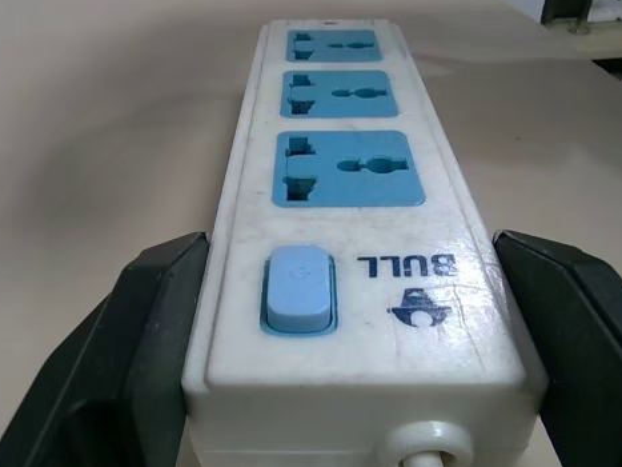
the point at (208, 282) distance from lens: 0.094 m
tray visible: no
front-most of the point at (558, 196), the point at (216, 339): the point at (216, 339)
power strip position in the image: (362, 275)
